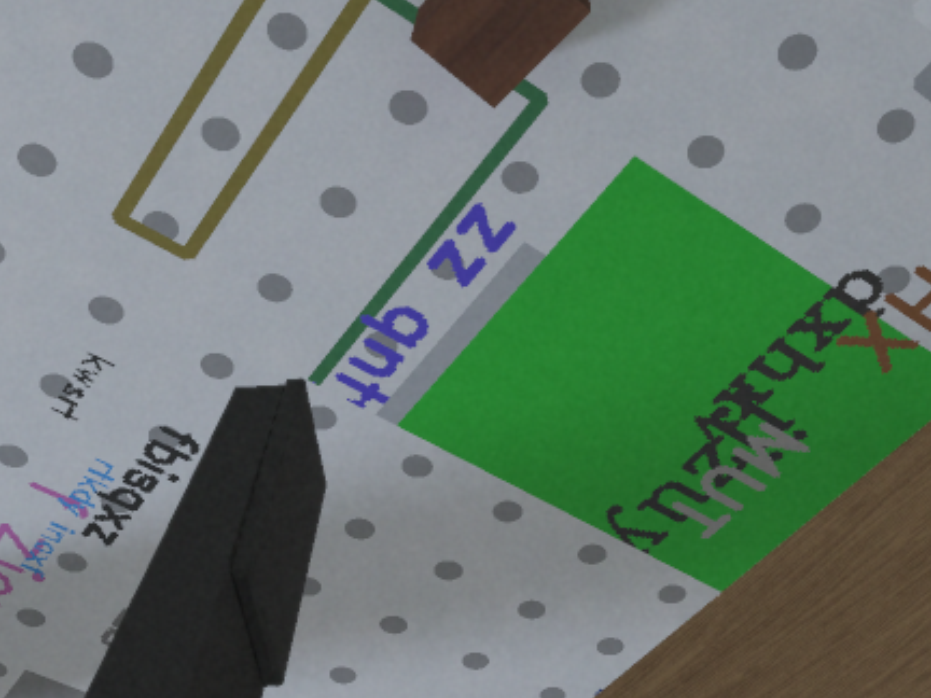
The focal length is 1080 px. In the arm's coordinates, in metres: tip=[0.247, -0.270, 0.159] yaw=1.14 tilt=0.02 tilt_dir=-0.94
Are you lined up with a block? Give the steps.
Block: at (501, 9)
Where the gripper would land: (604, 32)
Gap right in the image ≈ -0.020 m
Gap up in the image ≈ 0.012 m
Image right, in the arm's axes = (cos(yaw), sin(yaw)) = (cos(1.14), sin(1.14)) = (0.418, 0.909)
Image up, in the arm's axes = (-sin(yaw), cos(yaw)) = (-0.909, 0.418)
Move = gap right × image right + gap up × image up = -0.020 × (0.418, 0.909) + 0.012 × (-0.909, 0.418) = (-0.019, -0.013) m
Target = tip + move = (0.247, -0.270) + (-0.019, -0.013) = (0.228, -0.283) m
Length of the move = √((-0.019)² + (-0.013)²) = 0.023 m
Lined up (within 0.02 m)? 0.023 ≥ 0.02, so no
